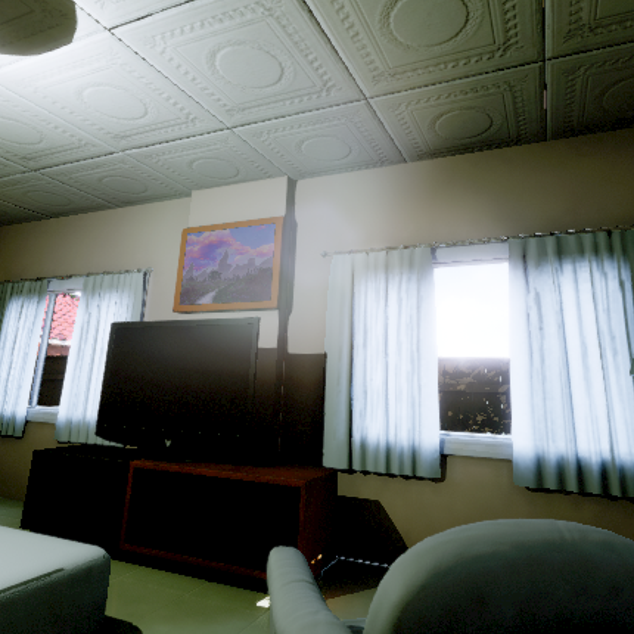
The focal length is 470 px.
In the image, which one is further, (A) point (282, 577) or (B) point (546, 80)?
(B) point (546, 80)

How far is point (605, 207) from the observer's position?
287 cm

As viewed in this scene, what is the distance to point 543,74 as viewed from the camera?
238cm

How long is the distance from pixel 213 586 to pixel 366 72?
3012 millimetres

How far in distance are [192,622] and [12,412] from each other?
3.47 m

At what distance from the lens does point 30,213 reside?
515cm

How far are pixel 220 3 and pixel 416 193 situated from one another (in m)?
1.92

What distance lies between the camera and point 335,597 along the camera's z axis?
9.05 feet

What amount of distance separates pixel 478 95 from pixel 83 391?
4181 mm

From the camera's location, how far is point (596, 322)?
2.78 metres

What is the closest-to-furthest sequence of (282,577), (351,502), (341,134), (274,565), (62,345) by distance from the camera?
1. (282,577)
2. (274,565)
3. (341,134)
4. (351,502)
5. (62,345)

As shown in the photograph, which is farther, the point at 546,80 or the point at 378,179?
the point at 378,179

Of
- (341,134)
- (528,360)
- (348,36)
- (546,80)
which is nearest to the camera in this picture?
(348,36)

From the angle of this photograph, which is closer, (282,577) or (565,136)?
(282,577)

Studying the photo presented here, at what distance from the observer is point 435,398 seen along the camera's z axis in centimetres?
316

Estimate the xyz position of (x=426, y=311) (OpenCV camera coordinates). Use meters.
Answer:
(0.77, -0.05, 3.25)

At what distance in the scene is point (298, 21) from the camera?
2118mm

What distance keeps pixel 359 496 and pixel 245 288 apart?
174cm

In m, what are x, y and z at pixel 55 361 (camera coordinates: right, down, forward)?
(-6.31, 1.01, 12.13)

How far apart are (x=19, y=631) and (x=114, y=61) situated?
2.60 m

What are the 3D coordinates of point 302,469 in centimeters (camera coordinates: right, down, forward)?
(-7, 93, 309)

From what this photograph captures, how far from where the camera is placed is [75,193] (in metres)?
4.52

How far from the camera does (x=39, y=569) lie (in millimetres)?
2091
